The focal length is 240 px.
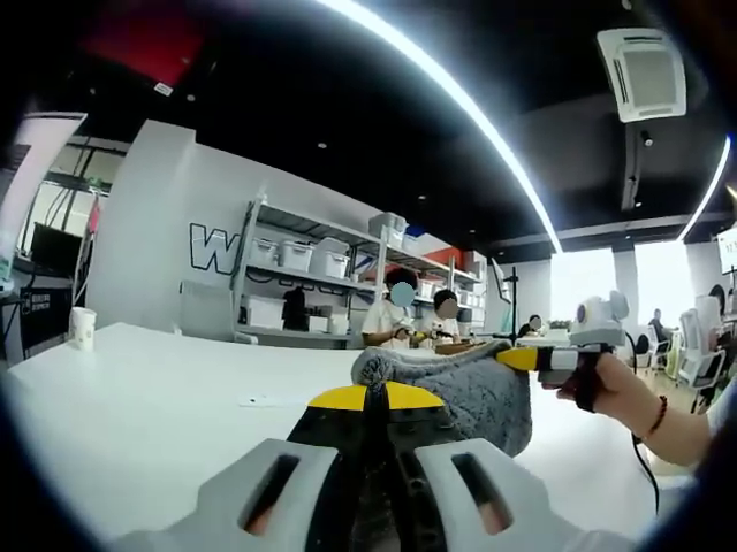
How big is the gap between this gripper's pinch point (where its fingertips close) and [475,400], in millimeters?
125

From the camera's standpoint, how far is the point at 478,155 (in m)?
2.424

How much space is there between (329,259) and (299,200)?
1077mm

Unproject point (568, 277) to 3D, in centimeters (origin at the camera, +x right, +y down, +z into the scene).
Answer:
(457.5, 7.8, 433.6)

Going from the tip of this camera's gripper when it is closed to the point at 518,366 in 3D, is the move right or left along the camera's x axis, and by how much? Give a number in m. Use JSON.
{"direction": "right", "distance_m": 0.158}

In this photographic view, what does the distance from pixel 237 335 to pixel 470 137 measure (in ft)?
9.411

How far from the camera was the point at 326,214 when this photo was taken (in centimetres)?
312.2

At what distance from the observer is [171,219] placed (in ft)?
5.957

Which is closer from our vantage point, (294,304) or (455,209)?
(294,304)

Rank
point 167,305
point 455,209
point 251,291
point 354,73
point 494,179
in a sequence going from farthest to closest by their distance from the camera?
point 455,209 → point 494,179 → point 251,291 → point 167,305 → point 354,73

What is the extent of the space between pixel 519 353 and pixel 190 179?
9.754 ft

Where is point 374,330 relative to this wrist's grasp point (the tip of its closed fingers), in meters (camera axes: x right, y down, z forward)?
(0.020, 0.352, 1.591)

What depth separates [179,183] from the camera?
5.989 ft

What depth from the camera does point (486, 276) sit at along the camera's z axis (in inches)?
200.32

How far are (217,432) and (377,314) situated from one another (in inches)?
62.63

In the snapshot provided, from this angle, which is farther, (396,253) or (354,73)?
(396,253)

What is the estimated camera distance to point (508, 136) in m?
2.062

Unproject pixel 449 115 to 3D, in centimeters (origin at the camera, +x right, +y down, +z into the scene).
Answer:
(75.2, -154.7, 191.9)

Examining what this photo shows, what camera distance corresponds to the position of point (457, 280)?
14.376 feet

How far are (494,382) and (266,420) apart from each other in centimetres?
32.3

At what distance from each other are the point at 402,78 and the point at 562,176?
254.1 cm

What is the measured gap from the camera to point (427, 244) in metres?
4.494

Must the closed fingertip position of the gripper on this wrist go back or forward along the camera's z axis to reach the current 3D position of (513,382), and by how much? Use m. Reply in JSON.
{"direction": "forward", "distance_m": 0.085}

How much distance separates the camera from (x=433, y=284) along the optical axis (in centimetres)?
352.9

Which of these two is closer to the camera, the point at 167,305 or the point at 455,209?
the point at 167,305

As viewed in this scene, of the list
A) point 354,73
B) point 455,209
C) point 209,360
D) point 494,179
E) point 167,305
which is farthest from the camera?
point 455,209

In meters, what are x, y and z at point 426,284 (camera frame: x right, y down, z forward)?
(0.774, 0.146, 3.425)
